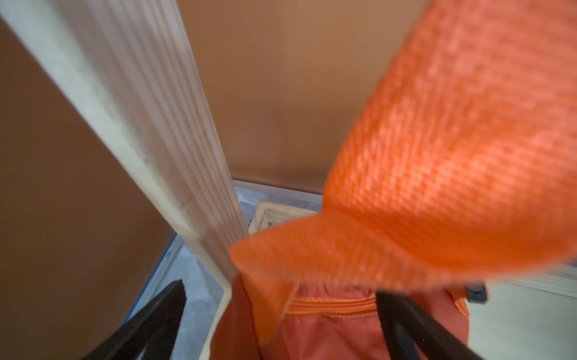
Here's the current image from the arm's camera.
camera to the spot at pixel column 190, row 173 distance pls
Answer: 9.9 centimetres.
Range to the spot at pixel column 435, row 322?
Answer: 6.8 centimetres.
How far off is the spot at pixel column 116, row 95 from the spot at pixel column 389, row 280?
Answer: 10.3 centimetres.
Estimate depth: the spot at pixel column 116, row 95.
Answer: 6.1 centimetres.
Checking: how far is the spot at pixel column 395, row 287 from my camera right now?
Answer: 6.7 centimetres.
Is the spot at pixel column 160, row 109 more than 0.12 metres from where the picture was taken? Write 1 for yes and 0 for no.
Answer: 0
